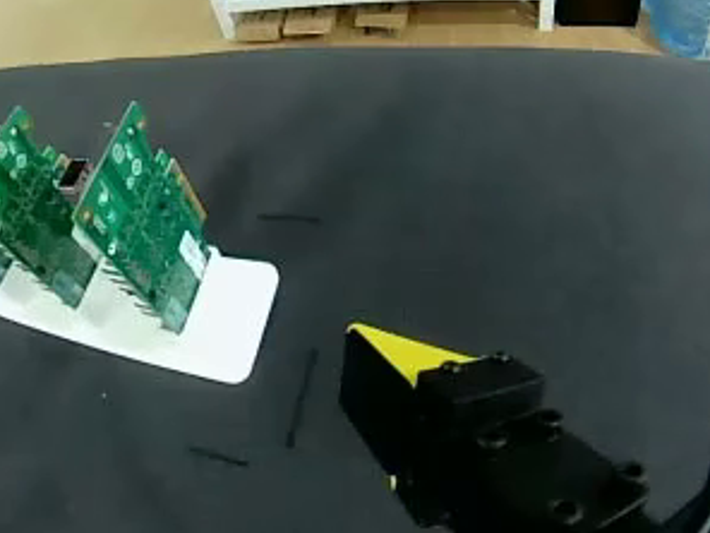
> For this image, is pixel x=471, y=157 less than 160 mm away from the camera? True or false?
False.
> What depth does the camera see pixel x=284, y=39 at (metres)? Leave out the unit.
1.563
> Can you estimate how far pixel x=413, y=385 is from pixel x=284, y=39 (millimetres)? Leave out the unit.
1678
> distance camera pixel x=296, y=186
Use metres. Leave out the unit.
0.349
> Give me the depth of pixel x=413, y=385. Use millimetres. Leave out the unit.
89
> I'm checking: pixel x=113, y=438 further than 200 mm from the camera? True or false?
True.
